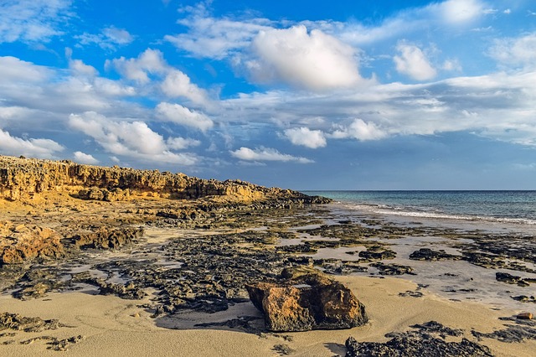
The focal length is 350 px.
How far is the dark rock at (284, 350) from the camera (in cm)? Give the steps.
Edge pixels: (272, 349), (293, 350)
Real span ≈ 36.8 cm
Span in pixels = √((293 - 272)² + (350 - 349)²) = 21 px
Depth = focal length × real span / span in pixels = 350 × 36.8 / 21 = 613.3 cm
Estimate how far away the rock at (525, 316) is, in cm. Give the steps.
Edge pixels: (515, 315), (533, 317)
Real span ≈ 39.7 cm
Span in pixels = √((533 - 515)² + (317 - 315)²) = 18 px
Depth = focal length × real span / span in pixels = 350 × 39.7 / 18 = 771.9 cm
